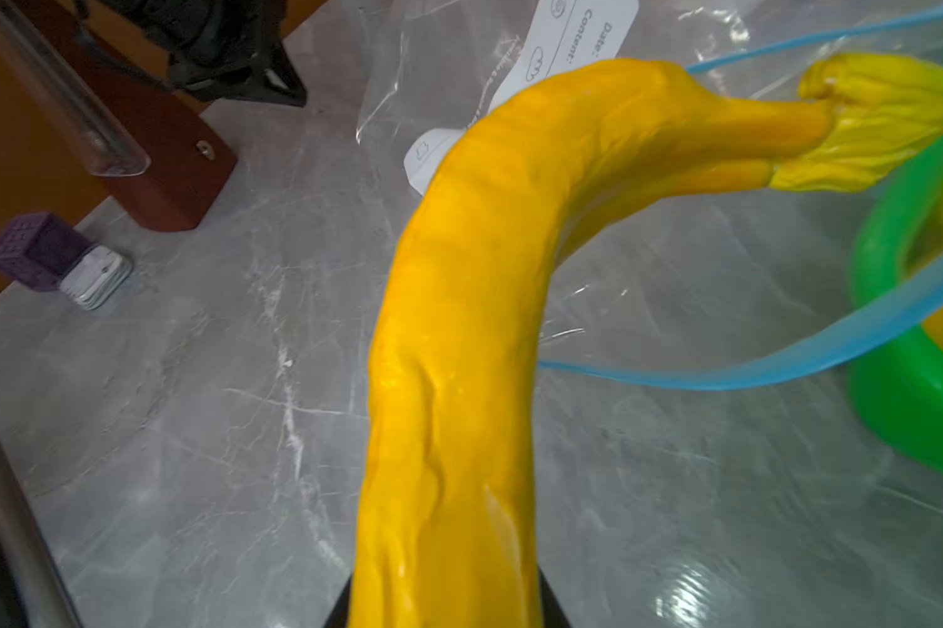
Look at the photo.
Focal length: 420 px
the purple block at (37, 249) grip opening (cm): 7.7
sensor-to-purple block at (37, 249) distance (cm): 42.5
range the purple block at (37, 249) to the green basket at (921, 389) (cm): 64.6
